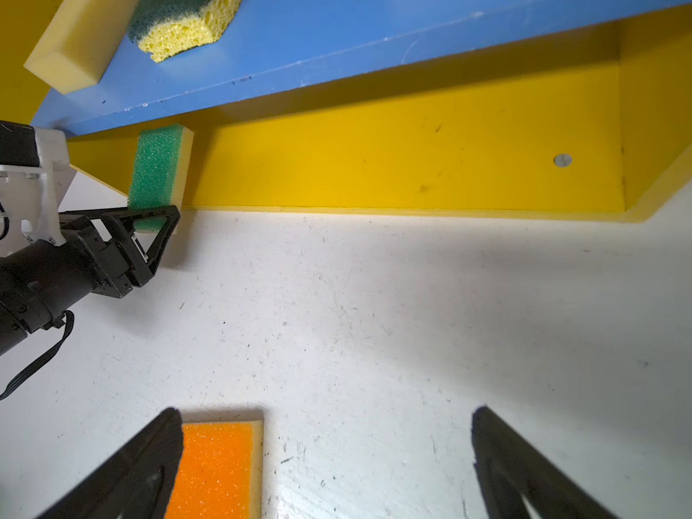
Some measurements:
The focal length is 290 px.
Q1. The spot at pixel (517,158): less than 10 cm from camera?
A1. no

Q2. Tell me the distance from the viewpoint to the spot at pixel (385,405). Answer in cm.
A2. approximately 20.7 cm

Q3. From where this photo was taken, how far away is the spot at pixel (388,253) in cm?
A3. approximately 24.2 cm

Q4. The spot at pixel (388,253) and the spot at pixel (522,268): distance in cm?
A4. approximately 9.2 cm

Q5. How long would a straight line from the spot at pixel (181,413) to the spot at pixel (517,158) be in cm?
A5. approximately 34.7 cm

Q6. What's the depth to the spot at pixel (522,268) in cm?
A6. approximately 20.4 cm

